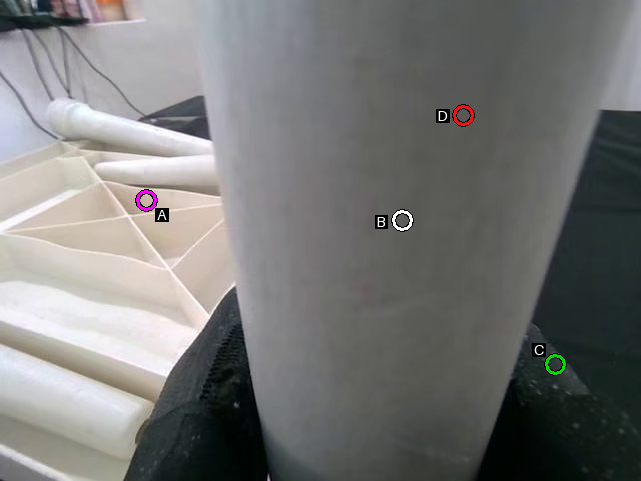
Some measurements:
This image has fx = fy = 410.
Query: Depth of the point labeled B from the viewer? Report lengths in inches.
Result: That's 1.8 inches.
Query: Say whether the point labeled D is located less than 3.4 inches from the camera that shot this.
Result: yes
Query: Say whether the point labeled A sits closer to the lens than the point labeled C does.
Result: no
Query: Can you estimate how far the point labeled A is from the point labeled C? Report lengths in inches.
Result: They're about 11.7 inches apart.
